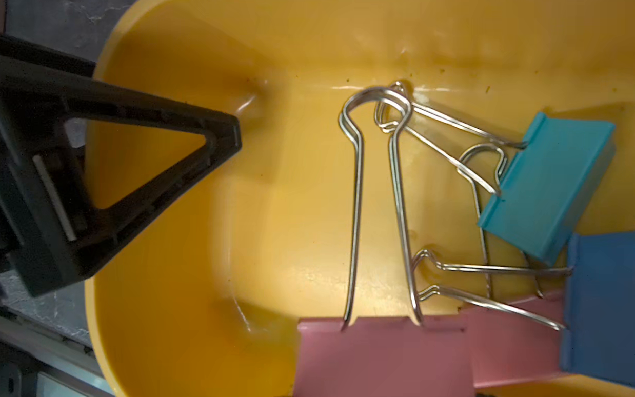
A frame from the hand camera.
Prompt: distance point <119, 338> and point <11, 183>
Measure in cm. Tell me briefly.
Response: Around 7.8 cm.

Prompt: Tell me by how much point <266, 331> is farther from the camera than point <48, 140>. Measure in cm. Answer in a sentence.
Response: Point <266, 331> is 7.8 cm farther back.

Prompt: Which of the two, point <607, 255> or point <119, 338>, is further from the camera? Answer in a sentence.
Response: Point <119, 338> is the more distant one.

